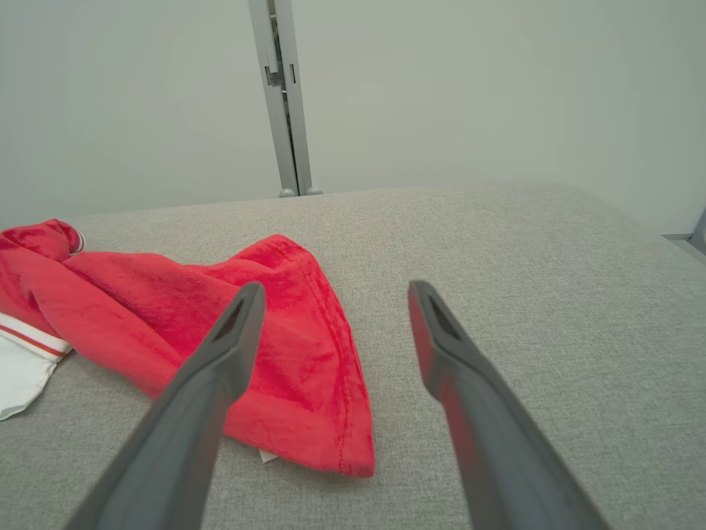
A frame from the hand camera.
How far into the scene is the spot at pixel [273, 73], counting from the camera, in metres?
Approximately 0.732 metres.
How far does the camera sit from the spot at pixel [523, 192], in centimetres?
Approximately 50.5 centimetres.
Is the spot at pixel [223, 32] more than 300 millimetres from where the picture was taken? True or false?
True.
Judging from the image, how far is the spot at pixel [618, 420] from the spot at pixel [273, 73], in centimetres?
Approximately 77.4 centimetres.
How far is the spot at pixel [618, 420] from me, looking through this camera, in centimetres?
Approximately 22.9 centimetres.
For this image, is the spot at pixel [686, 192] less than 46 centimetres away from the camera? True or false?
False.
